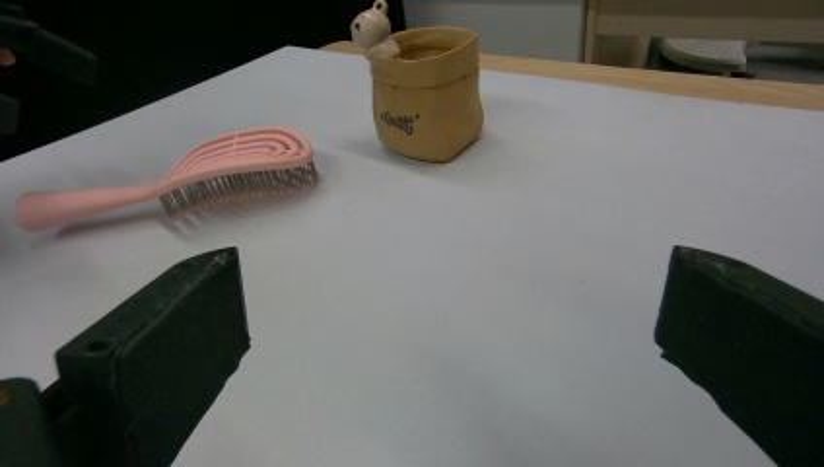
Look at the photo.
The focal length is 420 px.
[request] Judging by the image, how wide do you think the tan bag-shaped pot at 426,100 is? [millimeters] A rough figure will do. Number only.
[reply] 74
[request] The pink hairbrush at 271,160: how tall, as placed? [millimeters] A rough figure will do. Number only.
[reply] 35
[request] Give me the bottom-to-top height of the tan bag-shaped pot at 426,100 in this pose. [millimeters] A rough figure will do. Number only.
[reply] 77
